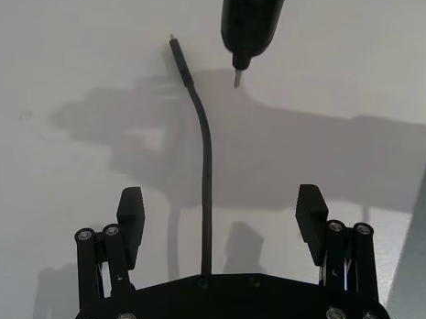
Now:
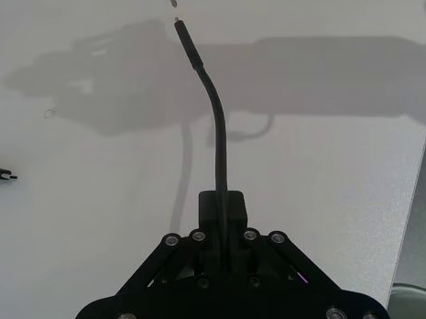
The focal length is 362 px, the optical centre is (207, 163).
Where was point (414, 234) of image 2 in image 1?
hidden
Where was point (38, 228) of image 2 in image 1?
out of view
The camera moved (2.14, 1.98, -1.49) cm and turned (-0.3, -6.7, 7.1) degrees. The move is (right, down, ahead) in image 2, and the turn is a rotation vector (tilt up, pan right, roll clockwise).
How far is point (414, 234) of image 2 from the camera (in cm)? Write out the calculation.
Same point in image 1: hidden, so can't triangulate
Estimated depth ≈ 105.0 cm
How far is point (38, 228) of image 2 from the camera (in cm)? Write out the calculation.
Same point in image 1: out of view, so can't triangulate
Estimated depth ≈ 23.2 cm
